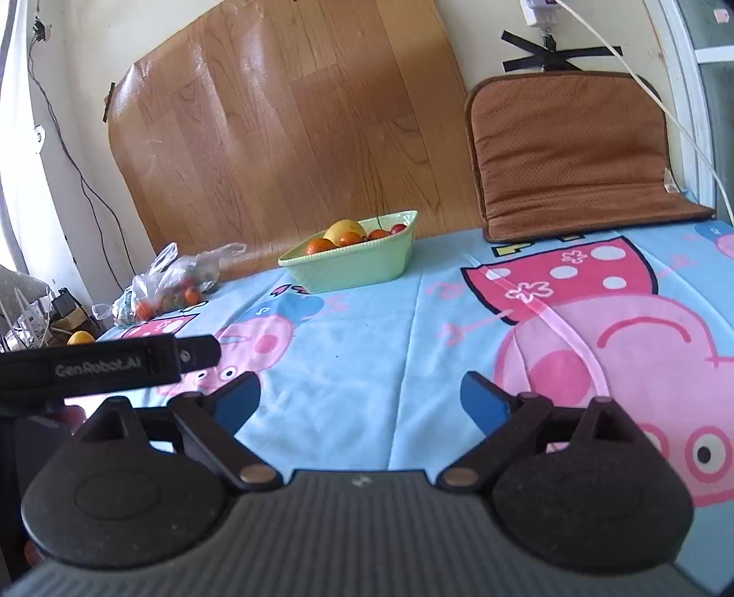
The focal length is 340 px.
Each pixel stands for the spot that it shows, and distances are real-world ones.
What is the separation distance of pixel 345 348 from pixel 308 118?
415 millimetres

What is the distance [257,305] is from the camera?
464mm

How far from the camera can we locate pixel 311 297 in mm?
435

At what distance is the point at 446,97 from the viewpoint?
18.09 inches

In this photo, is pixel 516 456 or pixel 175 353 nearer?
pixel 516 456

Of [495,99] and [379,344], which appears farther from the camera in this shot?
[495,99]

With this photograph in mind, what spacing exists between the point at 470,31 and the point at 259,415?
591mm

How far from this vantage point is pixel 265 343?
0.346m

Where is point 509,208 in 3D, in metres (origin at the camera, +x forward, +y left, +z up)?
(0.497, -0.239, 0.139)

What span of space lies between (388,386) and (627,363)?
0.164 m

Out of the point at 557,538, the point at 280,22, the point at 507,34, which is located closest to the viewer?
the point at 557,538

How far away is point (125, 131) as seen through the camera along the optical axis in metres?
0.594

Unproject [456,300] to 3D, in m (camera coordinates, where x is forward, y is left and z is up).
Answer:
(0.311, -0.090, -0.004)

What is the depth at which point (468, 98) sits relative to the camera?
0.452 meters

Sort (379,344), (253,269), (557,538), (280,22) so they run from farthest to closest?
1. (253,269)
2. (280,22)
3. (379,344)
4. (557,538)

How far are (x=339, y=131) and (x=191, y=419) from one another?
0.538m

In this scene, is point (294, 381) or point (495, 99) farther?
point (495, 99)

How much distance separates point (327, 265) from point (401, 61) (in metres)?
0.338

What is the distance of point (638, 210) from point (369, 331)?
16.48 inches

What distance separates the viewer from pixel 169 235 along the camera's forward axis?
0.723 metres

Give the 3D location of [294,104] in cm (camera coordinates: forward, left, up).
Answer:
(50.6, 10.9, 32.3)

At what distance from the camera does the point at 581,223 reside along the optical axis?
35.2 centimetres

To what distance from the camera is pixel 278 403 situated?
0.247 meters
